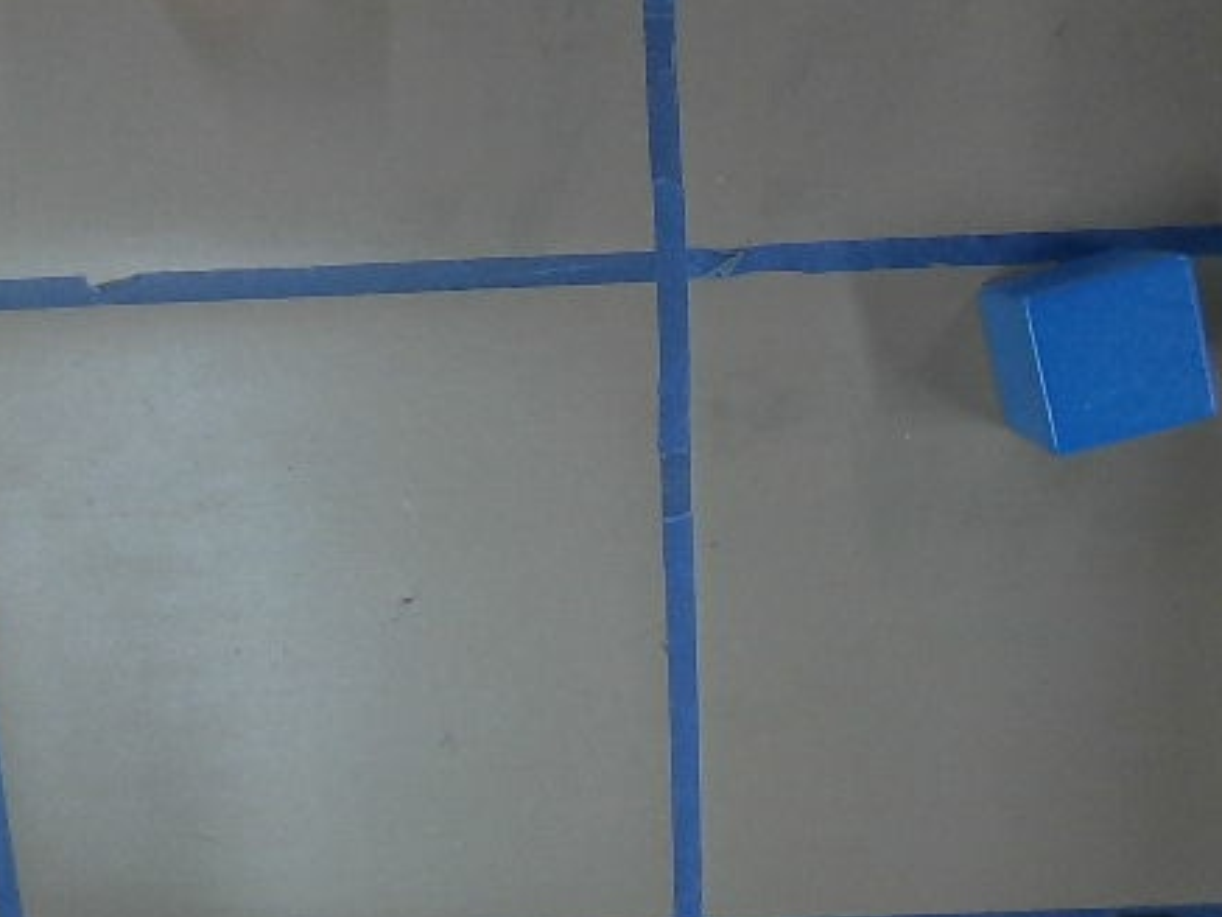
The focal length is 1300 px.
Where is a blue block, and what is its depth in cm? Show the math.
Pixel: (1094, 342)
Opposite edges: (998, 375), (1201, 325)
Size in pixels = √((1201 - 998)² + (375 - 325)²) = 209 px
Physical size ≈ 6.0 cm
Depth = focal length × physical size / size in pixels = 1300 × 6.0 / 209 = 37.3 cm
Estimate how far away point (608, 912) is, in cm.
46.6
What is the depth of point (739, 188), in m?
0.414
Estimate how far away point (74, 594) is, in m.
0.444
